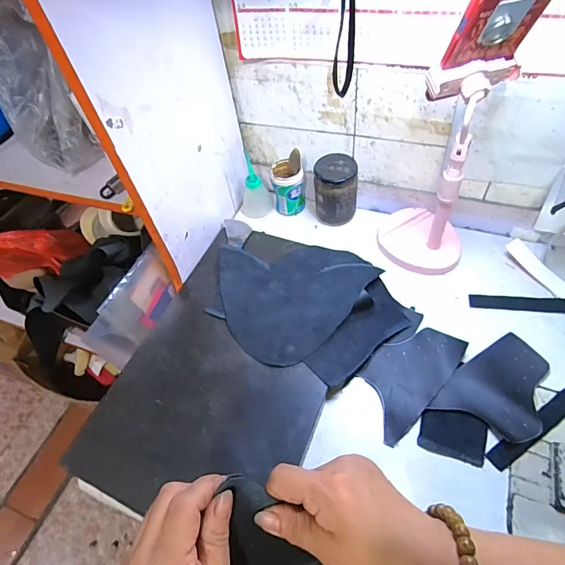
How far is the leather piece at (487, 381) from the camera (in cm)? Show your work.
Edge pixels: (439, 391), (541, 433)
Physical span ~ 13.1 cm
Span in pixels = sqrt((541 - 439)**2 + (433 - 391)**2) = 110 px
Focal length ~ 390 px
Depth = focal length * physical span / span in pixels = 390 * 13.1 / 110 = 46.4 cm
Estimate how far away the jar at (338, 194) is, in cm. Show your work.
Edge pixels: (335, 153), (335, 226)
Physical span ~ 11.6 cm
Span in pixels = 226 - 153 = 73 px
Depth = focal length * physical span / span in pixels = 390 * 11.6 / 73 = 62.0 cm
